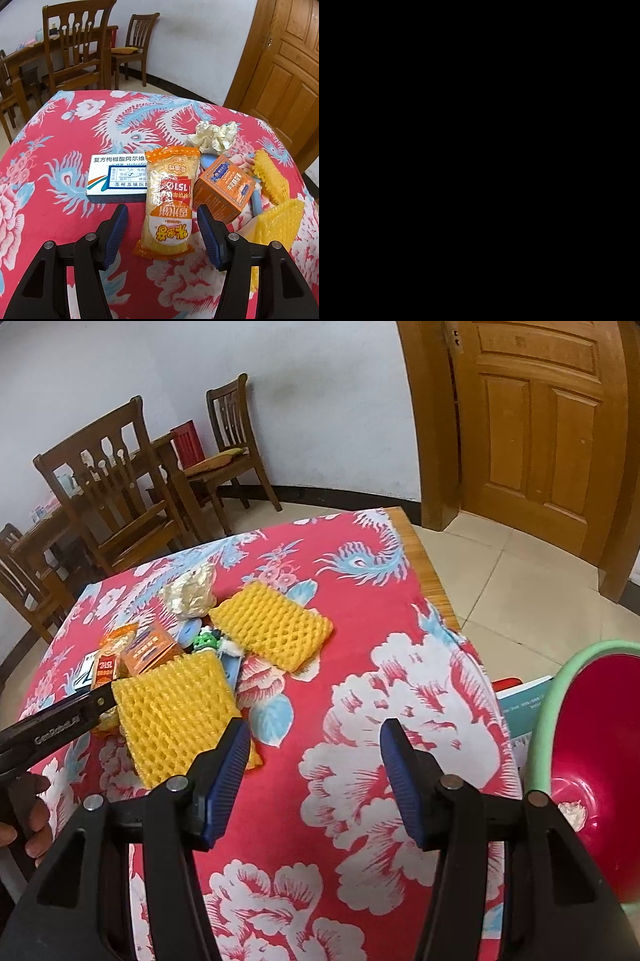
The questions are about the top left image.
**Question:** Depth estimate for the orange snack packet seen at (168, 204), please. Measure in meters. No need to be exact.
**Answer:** 0.11 m

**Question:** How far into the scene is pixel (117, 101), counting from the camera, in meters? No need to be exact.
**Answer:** 0.28 m

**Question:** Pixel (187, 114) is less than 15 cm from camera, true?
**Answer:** no

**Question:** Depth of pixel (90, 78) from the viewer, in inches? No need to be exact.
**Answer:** 32 in

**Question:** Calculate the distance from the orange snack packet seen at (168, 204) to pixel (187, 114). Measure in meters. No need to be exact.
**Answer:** 0.20 m

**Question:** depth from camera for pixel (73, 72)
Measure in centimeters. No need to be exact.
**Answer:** 73 cm

